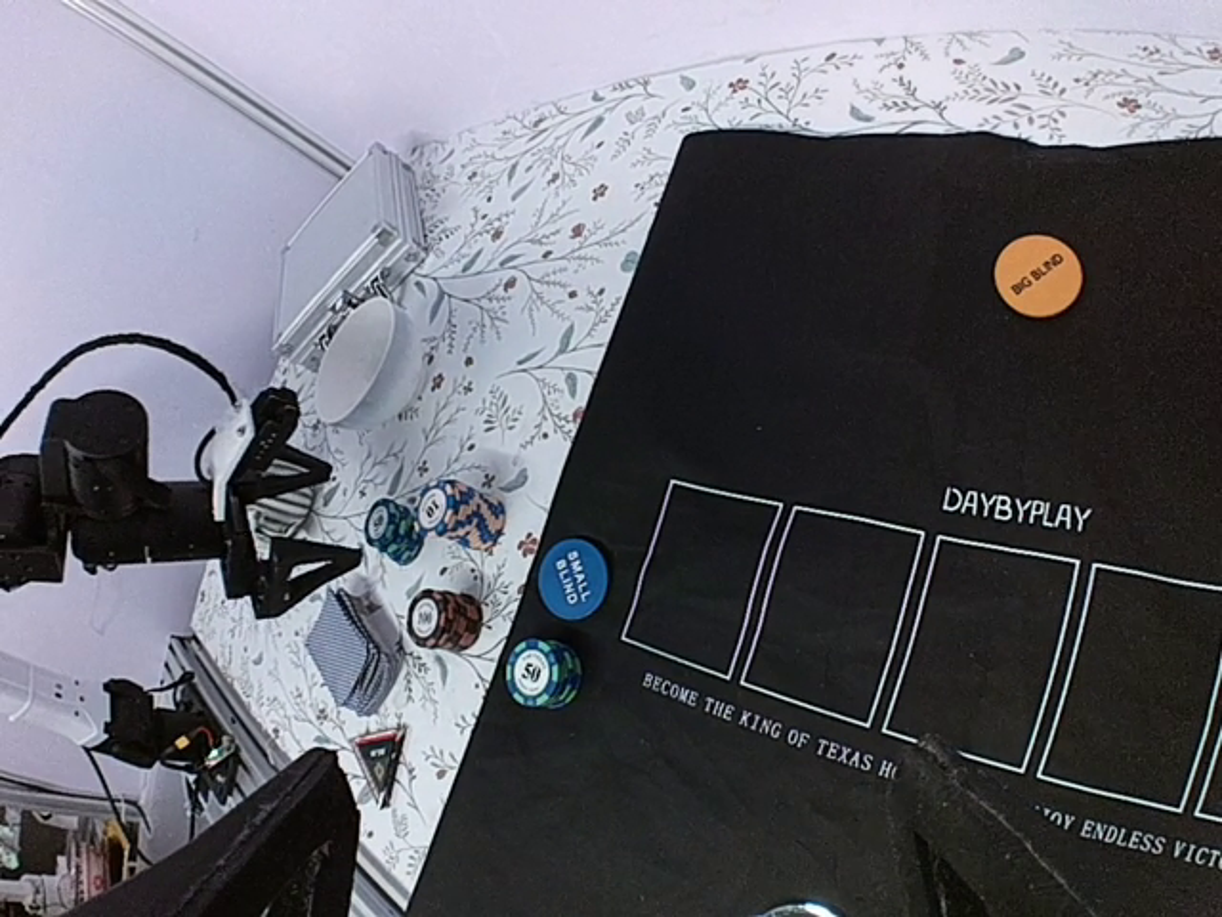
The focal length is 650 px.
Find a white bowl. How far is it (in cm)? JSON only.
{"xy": [371, 371], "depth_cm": 50.0}
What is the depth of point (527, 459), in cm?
45.3
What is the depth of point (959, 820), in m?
0.072
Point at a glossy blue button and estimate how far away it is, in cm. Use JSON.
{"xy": [575, 577], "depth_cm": 38.0}
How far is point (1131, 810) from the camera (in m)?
0.182
